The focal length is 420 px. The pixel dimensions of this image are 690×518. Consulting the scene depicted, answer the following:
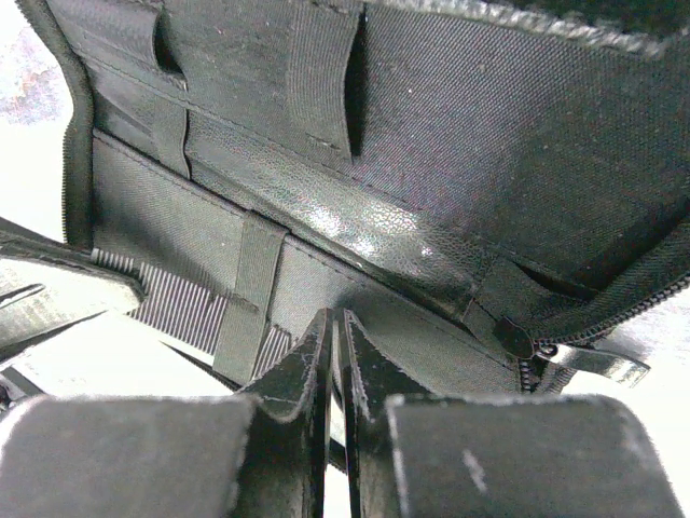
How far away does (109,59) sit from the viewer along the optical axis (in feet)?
0.506

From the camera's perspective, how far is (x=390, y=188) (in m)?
0.114

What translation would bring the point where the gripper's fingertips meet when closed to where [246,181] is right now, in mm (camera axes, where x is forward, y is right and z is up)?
(1, -32, 49)

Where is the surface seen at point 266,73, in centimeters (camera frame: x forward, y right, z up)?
(11.4, -2.1, 5.0)

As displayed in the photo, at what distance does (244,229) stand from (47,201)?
0.161m

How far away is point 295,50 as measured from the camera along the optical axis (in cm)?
10.1

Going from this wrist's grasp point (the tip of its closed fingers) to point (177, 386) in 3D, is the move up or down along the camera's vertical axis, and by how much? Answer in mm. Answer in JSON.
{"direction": "down", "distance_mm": 50}

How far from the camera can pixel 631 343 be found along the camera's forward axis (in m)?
0.103

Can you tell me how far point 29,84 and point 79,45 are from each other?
2.98 inches

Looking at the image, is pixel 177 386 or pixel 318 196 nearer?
pixel 318 196

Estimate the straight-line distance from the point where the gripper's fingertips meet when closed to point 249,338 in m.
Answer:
0.053

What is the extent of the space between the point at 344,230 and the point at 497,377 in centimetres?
6.4

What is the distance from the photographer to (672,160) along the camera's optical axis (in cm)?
7.2

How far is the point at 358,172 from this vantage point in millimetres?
117

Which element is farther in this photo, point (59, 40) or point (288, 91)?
point (59, 40)

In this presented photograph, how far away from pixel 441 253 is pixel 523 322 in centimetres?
2.7

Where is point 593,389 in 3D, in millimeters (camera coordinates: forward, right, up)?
(112, 67, -34)

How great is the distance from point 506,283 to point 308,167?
0.217 ft

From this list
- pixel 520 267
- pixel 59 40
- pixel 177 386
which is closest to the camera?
pixel 520 267

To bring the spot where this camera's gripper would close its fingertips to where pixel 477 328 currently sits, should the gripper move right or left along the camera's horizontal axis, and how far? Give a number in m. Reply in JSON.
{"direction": "right", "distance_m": 0.039}

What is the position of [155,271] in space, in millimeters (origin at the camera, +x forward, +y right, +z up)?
(191, -85, -5)

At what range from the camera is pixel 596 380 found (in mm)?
110

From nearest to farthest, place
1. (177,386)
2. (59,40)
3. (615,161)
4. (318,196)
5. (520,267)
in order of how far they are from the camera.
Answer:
(615,161) < (520,267) < (318,196) < (59,40) < (177,386)

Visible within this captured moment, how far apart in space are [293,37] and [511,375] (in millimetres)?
107

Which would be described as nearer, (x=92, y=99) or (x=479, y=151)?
(x=479, y=151)

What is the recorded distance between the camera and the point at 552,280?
0.326ft

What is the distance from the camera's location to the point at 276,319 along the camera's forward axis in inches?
6.77
